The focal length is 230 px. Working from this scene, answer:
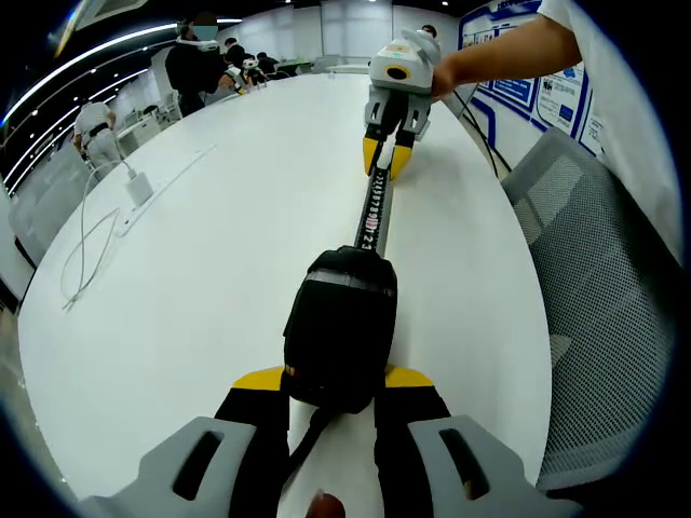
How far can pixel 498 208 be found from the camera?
0.26 meters

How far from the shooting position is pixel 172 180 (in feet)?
1.08

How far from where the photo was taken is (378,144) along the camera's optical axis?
0.853 feet

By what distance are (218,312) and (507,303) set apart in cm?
26.3

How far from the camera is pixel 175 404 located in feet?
0.40

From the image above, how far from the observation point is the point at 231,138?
0.43 metres

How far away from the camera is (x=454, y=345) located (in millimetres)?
153

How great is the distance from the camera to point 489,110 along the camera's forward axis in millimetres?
2056

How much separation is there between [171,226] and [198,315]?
16.0cm

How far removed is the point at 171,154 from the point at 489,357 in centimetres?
72.2

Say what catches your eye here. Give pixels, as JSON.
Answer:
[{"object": "chair", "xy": [605, 281]}]

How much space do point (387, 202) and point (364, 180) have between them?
0.06m

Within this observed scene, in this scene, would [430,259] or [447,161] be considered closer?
[430,259]

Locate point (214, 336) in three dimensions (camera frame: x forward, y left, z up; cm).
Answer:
(16.1, 10.2, -6.0)

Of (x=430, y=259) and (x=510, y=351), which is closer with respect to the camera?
(x=510, y=351)

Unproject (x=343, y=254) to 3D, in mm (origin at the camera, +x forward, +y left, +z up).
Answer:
(97, -2, 4)

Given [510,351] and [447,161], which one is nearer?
[510,351]

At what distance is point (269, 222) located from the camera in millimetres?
239
